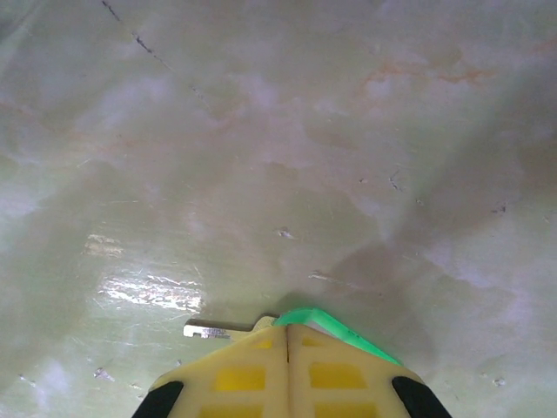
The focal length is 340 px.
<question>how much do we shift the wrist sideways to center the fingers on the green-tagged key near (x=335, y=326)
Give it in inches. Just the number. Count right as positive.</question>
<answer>+0.6</answer>
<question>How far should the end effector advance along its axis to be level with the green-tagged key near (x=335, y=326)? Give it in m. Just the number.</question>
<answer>0.008</answer>
